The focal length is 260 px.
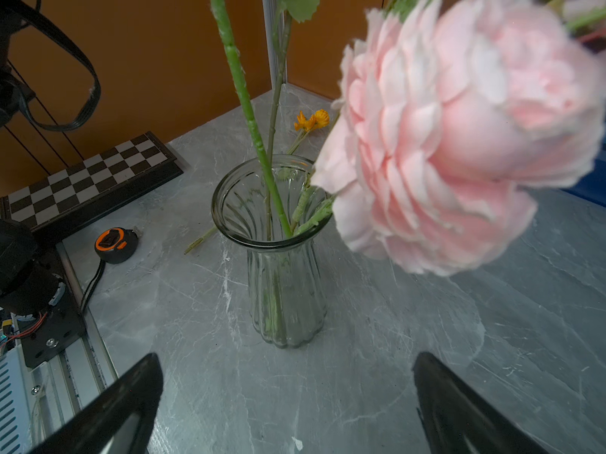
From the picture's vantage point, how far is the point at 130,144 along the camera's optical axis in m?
0.57

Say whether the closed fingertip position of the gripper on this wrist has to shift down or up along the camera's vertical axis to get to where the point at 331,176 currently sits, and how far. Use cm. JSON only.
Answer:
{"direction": "up", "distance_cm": 6.3}

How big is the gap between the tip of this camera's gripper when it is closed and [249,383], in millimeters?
262

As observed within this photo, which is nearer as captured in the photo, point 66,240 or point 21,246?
point 21,246

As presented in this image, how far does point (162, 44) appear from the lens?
583 mm

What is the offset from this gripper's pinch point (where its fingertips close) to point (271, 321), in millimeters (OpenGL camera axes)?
(-29, -51, -191)

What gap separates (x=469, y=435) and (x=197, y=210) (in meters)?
0.50

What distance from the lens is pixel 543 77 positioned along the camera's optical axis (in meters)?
0.06

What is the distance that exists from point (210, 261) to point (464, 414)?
0.40 m

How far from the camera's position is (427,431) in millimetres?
90

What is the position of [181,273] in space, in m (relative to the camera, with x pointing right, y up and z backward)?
(-0.198, -0.071, -0.406)

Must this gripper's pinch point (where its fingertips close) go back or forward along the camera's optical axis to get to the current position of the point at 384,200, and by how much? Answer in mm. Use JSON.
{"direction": "back", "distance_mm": 26}

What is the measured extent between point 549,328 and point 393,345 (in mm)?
201

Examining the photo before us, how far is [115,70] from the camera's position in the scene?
1.781ft

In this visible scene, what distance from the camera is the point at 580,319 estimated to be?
14.16 inches

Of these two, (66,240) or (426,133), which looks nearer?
(426,133)

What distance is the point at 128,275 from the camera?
406mm

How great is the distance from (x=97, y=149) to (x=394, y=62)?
2.504ft

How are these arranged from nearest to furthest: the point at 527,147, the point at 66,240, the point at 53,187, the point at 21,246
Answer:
the point at 527,147 < the point at 21,246 < the point at 66,240 < the point at 53,187

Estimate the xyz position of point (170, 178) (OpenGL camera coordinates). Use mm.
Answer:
(-295, 100, -546)

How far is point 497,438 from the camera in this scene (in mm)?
62

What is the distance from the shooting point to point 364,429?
0.946 feet

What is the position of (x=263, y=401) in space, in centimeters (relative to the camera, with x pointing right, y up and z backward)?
(-4.8, -19.2, -30.3)

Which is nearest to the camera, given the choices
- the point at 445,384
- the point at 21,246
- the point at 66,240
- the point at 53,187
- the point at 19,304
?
the point at 445,384

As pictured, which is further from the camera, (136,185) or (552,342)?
(136,185)

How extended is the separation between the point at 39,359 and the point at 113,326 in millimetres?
90

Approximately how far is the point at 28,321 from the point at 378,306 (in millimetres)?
506
